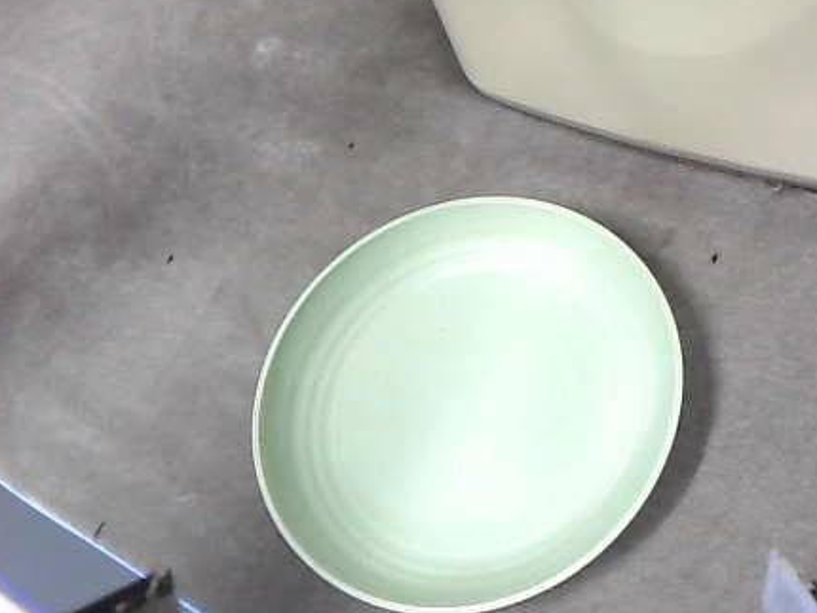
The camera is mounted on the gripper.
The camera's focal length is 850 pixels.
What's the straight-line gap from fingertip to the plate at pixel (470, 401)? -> 26.1 centimeters
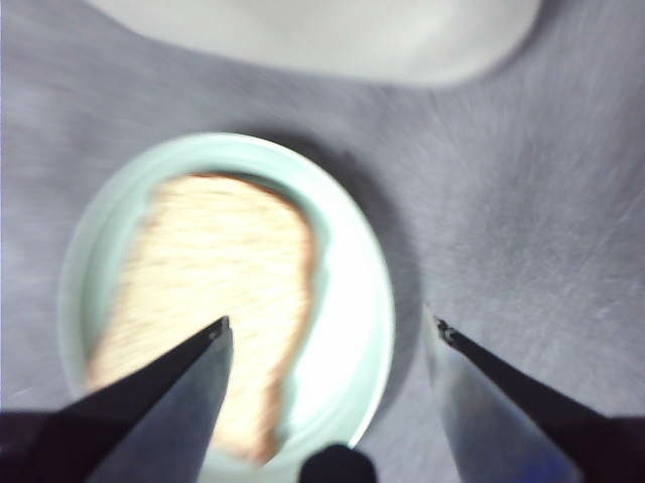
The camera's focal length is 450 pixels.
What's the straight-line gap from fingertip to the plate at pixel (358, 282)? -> 11.0 centimeters
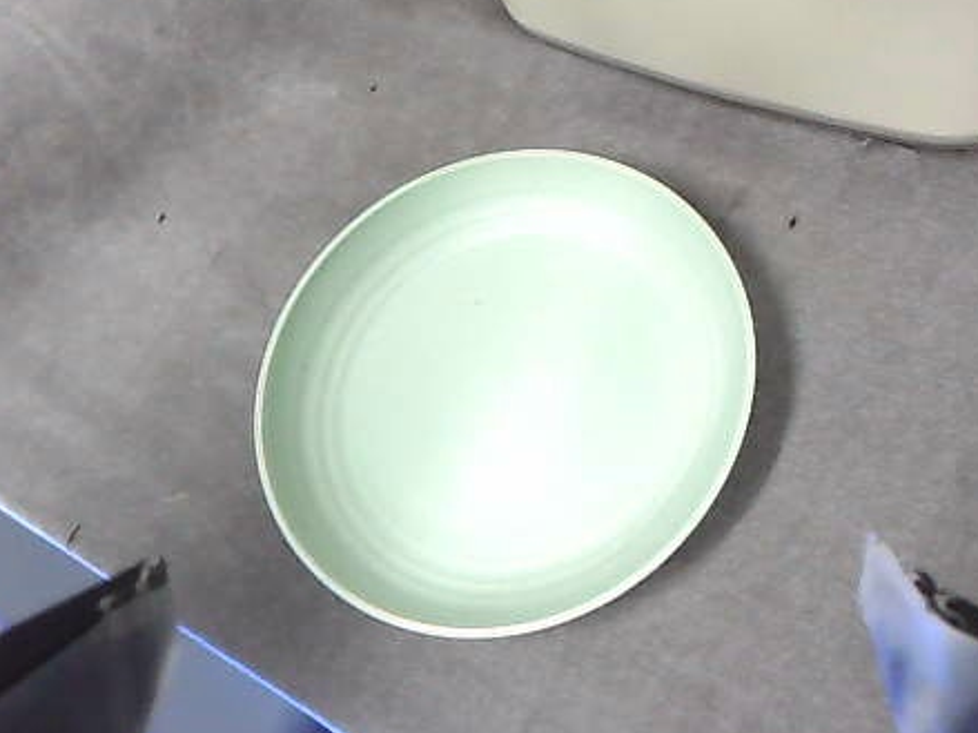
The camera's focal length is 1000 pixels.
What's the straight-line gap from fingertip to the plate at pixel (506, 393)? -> 26.2 centimeters
